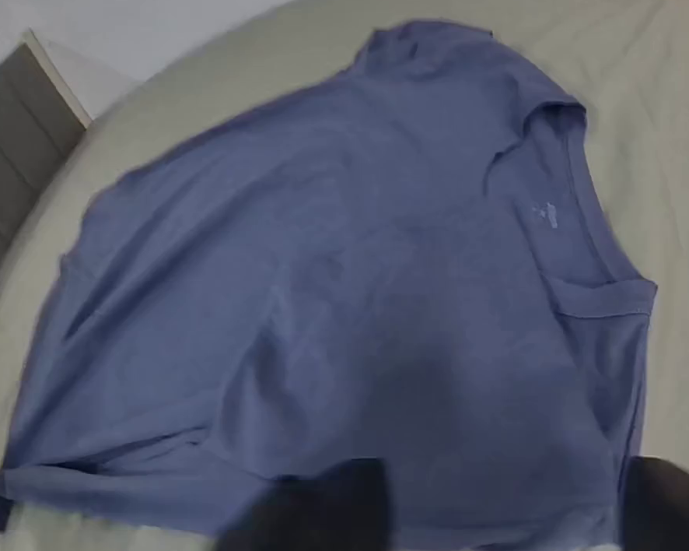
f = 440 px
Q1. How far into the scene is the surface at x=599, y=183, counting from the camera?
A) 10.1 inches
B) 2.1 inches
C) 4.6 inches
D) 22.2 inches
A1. A

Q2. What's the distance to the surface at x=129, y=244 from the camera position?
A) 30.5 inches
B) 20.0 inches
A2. B

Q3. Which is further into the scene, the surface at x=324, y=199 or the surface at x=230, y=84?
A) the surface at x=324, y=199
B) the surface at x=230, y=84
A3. B

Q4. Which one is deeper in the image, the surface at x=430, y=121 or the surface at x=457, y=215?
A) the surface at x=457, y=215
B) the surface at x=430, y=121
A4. B

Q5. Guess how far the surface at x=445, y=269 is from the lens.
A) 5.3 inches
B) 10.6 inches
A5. B

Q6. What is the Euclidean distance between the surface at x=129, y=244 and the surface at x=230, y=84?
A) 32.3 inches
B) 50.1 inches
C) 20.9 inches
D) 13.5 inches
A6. D

